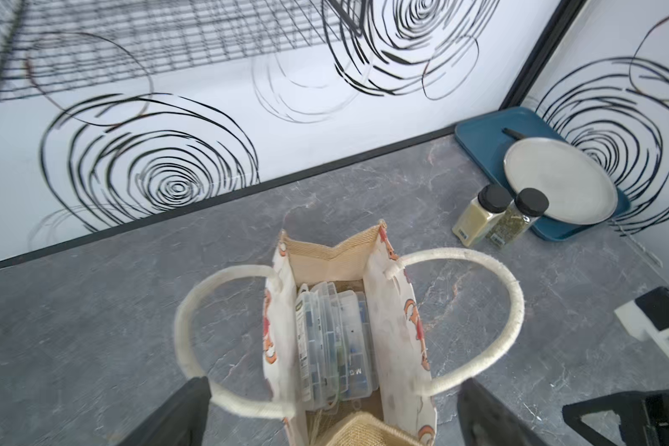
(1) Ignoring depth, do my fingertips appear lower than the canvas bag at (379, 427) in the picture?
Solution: no
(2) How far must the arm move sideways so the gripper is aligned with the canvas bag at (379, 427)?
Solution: 38 millimeters right
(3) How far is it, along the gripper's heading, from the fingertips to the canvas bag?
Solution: 77 millimeters
